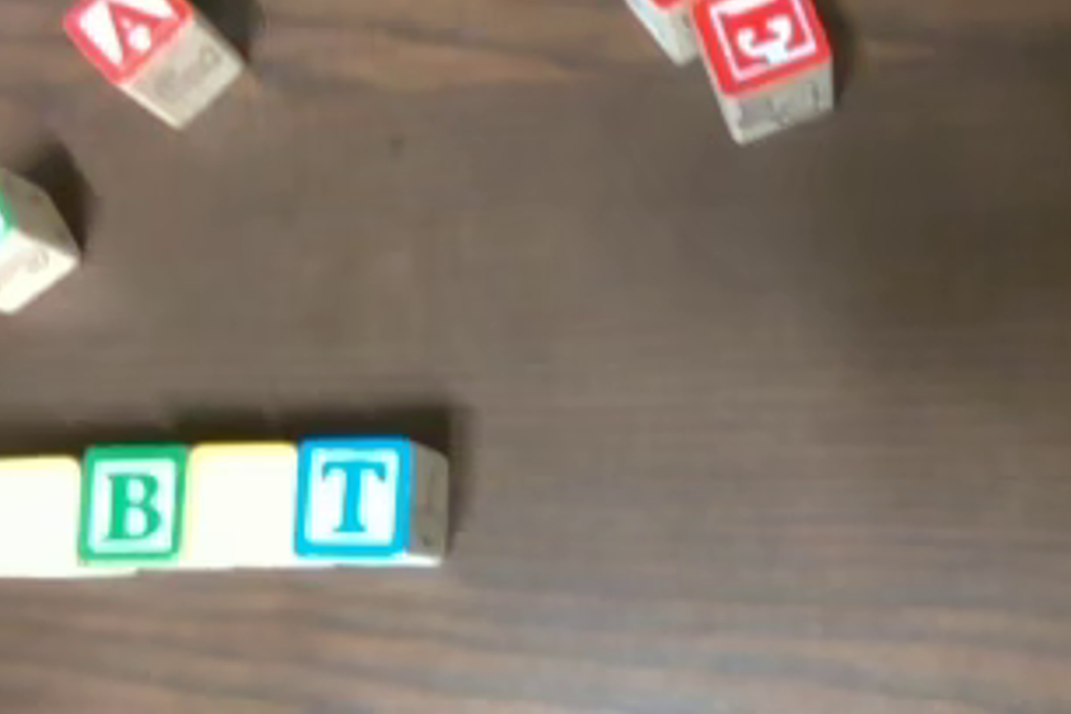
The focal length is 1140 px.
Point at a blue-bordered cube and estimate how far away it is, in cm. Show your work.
Pixel: (372, 481)
Edges: (371, 439), (371, 561)
Span in the image = 561 - 439 = 122 px
Actual span ≈ 3.1 cm
Distance from the camera = focal length · actual span / span in the image = 1140 · 3.1 / 122 = 29.0 cm
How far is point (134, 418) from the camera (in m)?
0.329
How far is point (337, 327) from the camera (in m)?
0.326
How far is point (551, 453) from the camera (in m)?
0.311
